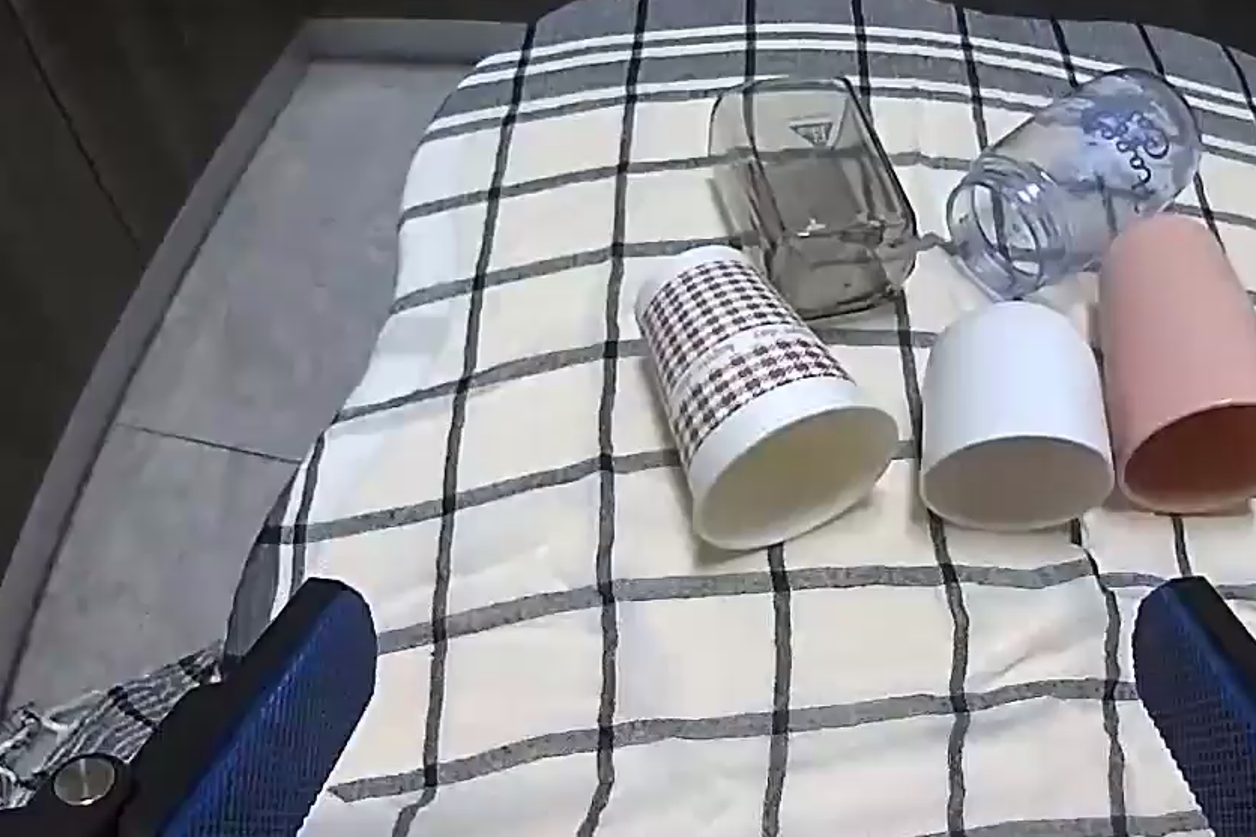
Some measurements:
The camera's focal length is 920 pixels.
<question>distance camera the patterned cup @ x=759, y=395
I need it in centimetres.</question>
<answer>approximately 28.6 cm</answer>
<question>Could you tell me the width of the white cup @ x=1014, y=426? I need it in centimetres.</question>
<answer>approximately 6.3 cm</answer>
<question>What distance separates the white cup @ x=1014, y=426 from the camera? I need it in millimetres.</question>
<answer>approximately 286 mm</answer>
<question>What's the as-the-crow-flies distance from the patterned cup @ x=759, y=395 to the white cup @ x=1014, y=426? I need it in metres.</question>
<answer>approximately 0.082 m</answer>
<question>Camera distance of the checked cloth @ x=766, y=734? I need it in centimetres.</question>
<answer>approximately 28.2 cm</answer>
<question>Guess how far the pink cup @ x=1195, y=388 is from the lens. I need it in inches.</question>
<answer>approximately 11.6 in</answer>
